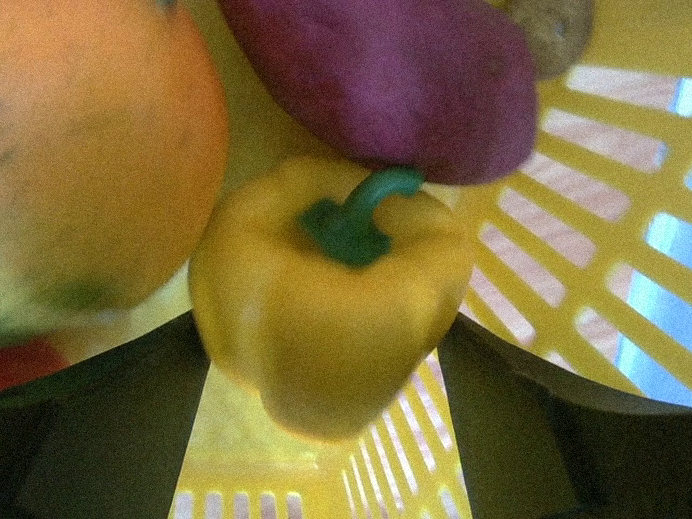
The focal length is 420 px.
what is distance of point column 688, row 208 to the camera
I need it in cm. 9.4 centimeters
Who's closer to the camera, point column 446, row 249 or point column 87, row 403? Point column 87, row 403
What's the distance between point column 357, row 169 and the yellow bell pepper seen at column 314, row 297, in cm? 4.2 centimeters
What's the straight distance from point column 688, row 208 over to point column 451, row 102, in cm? 5.9 centimeters
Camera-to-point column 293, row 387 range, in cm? 10.5 centimeters
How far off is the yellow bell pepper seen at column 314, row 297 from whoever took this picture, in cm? 9.9 centimeters
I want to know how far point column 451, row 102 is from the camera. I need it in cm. 9.4 centimeters
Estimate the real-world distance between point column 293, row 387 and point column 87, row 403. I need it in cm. 4.5 centimeters
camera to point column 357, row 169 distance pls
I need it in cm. 12.0 centimeters
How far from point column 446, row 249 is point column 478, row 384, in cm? 3.5 centimeters
